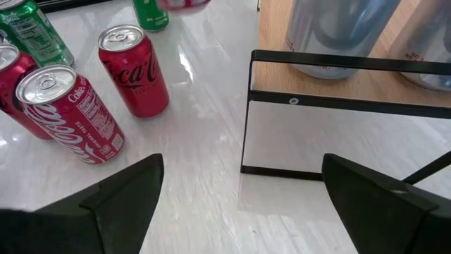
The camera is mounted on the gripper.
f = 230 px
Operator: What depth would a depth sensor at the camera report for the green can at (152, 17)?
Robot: 45.4 cm
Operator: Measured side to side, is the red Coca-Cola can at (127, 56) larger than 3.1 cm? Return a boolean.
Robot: true
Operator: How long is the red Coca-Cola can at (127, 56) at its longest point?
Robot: 12.5 cm
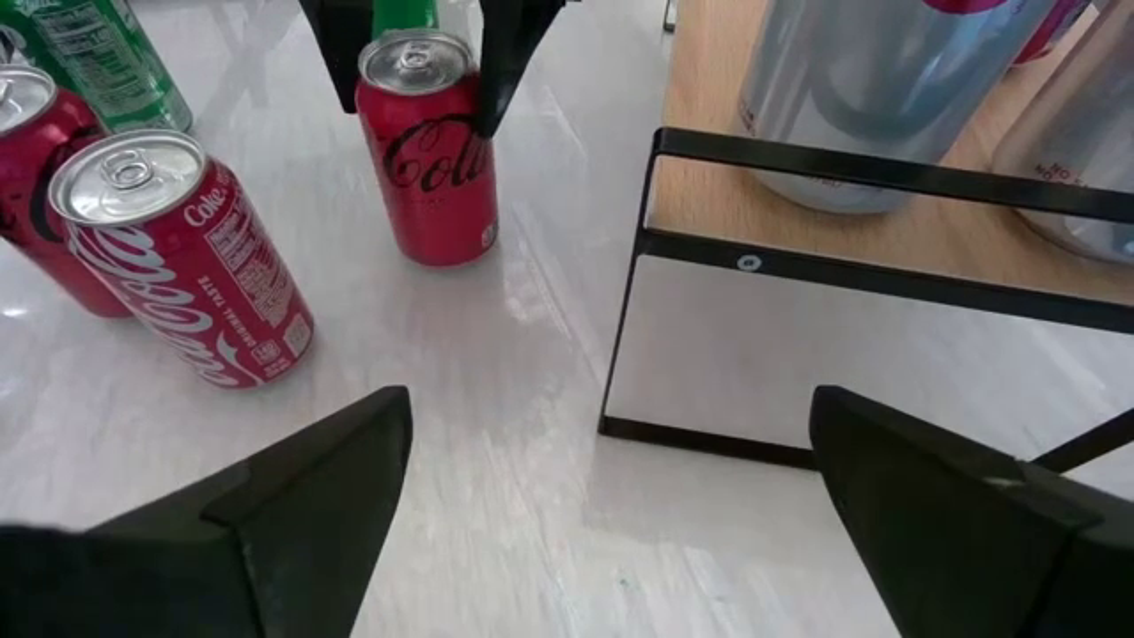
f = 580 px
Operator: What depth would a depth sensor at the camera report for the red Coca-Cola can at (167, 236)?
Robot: 21.4 cm
